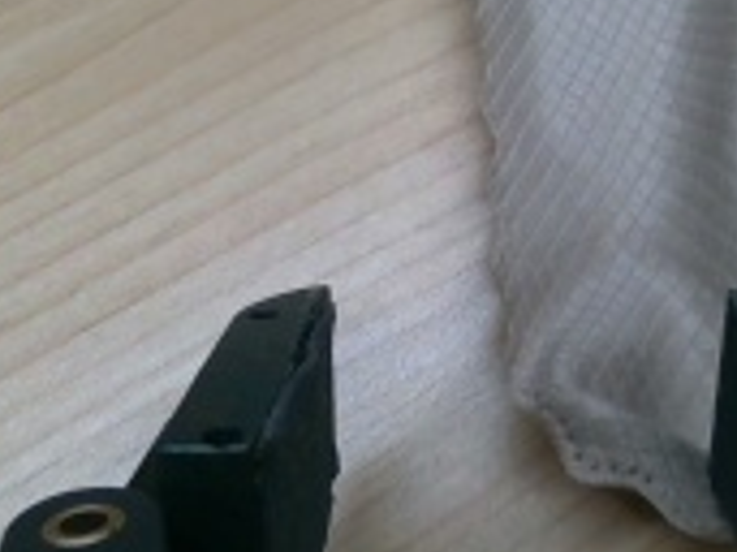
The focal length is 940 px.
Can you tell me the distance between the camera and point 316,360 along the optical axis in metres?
0.089

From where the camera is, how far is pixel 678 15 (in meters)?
0.140

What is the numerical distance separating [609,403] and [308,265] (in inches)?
1.93

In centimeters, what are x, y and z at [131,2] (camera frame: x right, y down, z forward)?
(-3.9, -4.5, 16.1)

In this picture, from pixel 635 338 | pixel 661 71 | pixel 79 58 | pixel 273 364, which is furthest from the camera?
pixel 79 58

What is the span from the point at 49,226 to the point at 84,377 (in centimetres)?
2.6

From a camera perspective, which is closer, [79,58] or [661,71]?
[661,71]

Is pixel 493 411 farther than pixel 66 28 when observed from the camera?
No

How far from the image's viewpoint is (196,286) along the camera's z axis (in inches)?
5.22

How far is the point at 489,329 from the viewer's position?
0.119 metres

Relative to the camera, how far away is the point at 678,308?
0.108 meters

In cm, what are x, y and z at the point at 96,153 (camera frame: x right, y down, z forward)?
(-4.1, -1.8, 14.6)

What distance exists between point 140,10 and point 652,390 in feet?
0.349

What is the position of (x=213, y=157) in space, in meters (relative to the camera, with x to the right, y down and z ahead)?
(-0.023, -0.018, 0.143)

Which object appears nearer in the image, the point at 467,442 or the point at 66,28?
the point at 467,442

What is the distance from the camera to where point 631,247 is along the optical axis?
11.5 centimetres

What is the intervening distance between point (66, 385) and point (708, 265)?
0.084 metres

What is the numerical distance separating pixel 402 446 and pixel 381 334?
16 millimetres

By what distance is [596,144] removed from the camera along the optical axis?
0.126 m

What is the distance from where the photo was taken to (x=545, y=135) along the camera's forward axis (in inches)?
5.01

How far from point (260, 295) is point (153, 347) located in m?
0.016

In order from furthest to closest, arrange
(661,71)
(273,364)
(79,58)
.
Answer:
(79,58) → (661,71) → (273,364)

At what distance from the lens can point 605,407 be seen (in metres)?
0.101
